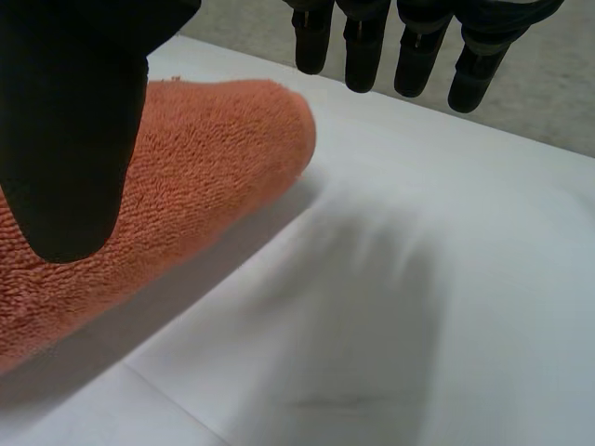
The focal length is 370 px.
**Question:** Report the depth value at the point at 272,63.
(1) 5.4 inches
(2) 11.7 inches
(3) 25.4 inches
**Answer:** 3

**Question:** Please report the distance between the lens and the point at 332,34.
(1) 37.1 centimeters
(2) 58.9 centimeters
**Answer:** 2

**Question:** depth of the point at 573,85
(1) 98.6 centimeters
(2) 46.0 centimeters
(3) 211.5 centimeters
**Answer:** 2

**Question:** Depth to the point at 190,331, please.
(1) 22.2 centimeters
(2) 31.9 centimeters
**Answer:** 1

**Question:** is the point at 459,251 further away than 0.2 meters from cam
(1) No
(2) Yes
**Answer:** 2

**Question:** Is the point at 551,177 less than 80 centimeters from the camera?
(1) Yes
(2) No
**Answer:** 1

